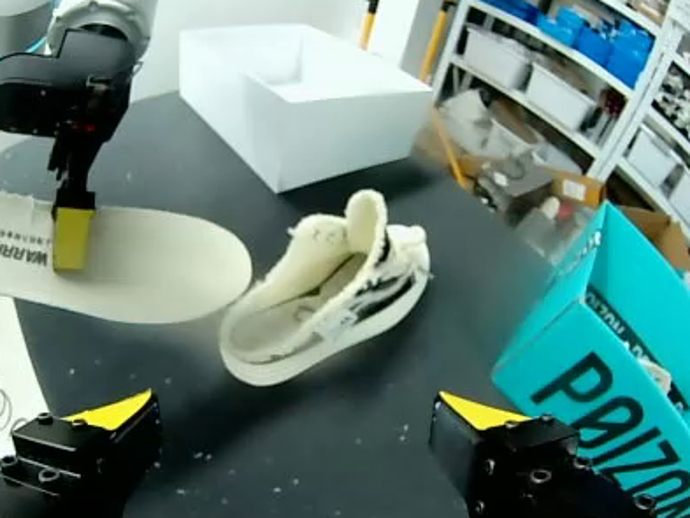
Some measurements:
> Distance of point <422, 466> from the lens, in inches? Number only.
11.9
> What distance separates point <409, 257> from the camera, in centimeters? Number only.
38.2
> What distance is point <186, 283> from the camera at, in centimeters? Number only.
24.0
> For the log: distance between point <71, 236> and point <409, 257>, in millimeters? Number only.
308
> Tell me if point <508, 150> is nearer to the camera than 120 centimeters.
No.
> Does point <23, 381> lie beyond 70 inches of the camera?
No.
